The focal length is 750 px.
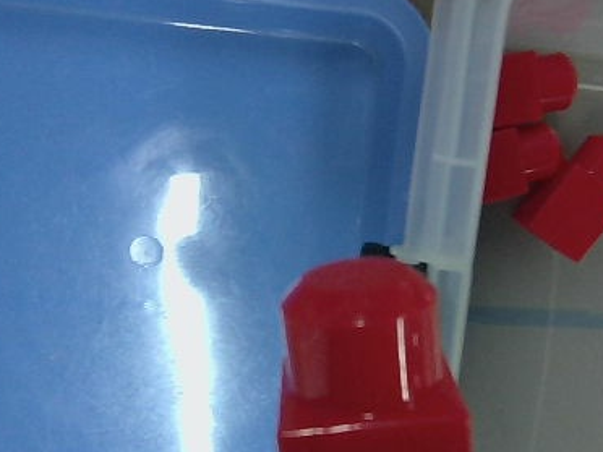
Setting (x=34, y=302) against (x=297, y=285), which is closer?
(x=297, y=285)

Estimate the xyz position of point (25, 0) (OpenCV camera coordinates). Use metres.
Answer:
(-0.126, -0.102, 0.355)

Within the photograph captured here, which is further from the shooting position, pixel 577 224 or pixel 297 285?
pixel 577 224

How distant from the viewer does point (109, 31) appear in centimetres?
36.3

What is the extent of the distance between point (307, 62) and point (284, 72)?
12 mm

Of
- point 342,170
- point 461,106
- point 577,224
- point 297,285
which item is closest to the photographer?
point 297,285

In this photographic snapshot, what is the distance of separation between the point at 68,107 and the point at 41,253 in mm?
74

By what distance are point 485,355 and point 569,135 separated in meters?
0.121

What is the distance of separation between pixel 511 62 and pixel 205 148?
148mm

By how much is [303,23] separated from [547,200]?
138 mm

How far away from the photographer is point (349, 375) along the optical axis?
117 millimetres

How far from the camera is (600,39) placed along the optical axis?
0.338 m

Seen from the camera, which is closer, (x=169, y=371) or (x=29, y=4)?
(x=29, y=4)

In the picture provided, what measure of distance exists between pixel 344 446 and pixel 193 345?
284 millimetres

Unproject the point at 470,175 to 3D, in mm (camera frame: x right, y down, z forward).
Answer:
(48, -14, 212)

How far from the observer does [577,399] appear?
0.400 m

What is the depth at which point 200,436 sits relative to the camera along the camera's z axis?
399mm

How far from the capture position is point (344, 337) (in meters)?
0.117

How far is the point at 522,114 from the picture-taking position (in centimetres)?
34.0

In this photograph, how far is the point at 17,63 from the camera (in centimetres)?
36.5

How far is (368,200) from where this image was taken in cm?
37.7

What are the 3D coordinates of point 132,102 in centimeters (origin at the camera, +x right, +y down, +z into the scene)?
(-8.1, -5.9, 36.9)

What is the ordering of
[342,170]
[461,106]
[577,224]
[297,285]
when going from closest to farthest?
[297,285] → [461,106] → [577,224] → [342,170]
